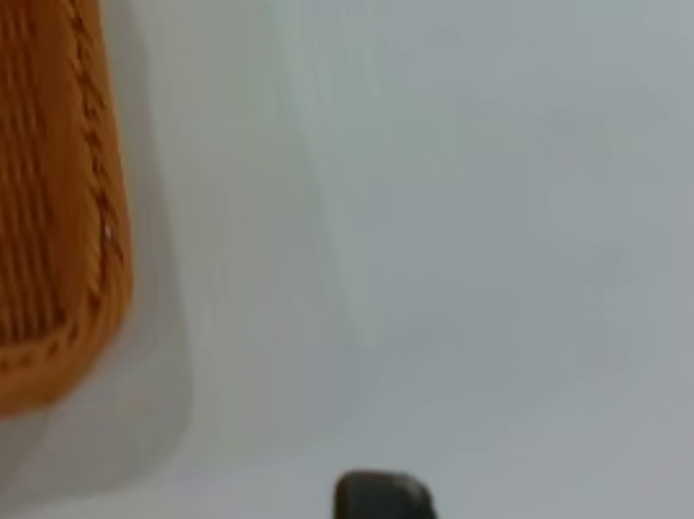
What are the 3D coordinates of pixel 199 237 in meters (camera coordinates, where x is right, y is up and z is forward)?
(-0.055, 0.008, 0.583)

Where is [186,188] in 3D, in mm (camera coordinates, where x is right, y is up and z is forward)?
(-61, 27, 594)

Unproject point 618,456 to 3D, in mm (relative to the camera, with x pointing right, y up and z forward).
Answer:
(90, -65, 536)

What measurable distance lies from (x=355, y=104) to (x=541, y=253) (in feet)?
0.312

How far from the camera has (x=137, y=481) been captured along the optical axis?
0.538 m

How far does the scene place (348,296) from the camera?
1.865 ft

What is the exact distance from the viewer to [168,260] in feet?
1.900

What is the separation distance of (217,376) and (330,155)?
3.95 inches

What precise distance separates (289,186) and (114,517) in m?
0.142

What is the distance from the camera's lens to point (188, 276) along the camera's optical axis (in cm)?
57.5

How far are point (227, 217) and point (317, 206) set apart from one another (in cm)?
3.4

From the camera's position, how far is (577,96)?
1.991 ft

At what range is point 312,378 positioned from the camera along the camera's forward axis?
554mm

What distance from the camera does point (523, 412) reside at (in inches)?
21.44

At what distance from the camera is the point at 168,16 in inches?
24.98

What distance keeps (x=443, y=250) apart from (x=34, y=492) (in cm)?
16.9

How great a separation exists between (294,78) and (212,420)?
148 millimetres

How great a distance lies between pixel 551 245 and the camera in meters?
0.576
